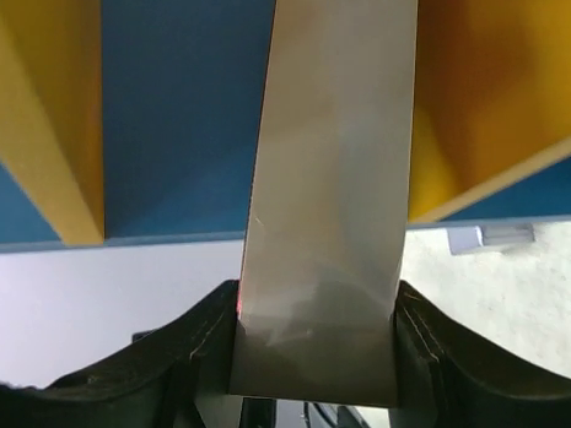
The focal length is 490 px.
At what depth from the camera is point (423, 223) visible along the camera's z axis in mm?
211

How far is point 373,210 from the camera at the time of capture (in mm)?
123

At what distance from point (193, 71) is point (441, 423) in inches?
6.62

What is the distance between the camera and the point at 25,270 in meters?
0.73

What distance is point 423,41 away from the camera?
0.19 meters

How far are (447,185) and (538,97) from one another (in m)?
0.05

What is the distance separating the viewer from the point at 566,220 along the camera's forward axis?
0.24 meters

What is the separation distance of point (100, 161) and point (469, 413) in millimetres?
152

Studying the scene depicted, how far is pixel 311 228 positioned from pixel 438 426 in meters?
0.06

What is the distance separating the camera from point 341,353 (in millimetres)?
115

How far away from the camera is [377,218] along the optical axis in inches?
4.81

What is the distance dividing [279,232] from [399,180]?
0.03 m

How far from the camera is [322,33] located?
5.22 inches

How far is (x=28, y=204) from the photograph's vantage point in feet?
0.58

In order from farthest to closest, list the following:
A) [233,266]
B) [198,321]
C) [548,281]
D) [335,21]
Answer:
[233,266]
[548,281]
[335,21]
[198,321]

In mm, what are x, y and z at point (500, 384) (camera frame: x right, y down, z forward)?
(31, 25, 67)

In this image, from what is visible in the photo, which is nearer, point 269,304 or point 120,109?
point 269,304

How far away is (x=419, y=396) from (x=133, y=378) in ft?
0.18

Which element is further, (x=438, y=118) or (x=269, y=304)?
(x=438, y=118)

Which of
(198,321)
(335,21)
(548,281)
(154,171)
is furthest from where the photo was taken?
(548,281)

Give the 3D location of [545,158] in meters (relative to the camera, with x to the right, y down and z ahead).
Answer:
(0.076, -0.016, 0.136)

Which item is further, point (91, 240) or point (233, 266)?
point (233, 266)

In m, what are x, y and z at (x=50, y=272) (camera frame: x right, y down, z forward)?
(-0.348, 0.088, 0.738)
